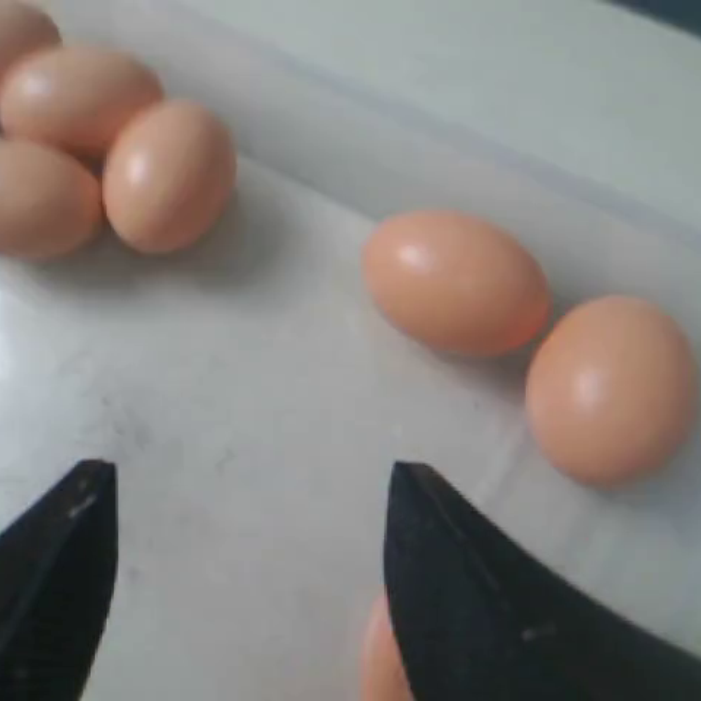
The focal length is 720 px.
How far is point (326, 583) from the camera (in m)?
0.216
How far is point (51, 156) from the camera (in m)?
0.238
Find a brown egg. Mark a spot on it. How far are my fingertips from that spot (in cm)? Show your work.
Where the fingertips would meet: at (256, 511), depth: about 12.0 cm
Brown egg: at (614, 373), depth: about 19.0 cm
Forward = object depth - fingertip depth = 19.0 - 12.0 = 7.0 cm
Right of the fingertips: about 9.3 cm
Down from the fingertips: about -1.8 cm
Straight-line distance = sqrt(forward^2 + right^2 + down^2) = sqrt(7.0^2 + 9.3^2 + (-1.8)^2) = 11.8 cm
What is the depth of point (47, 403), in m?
0.245
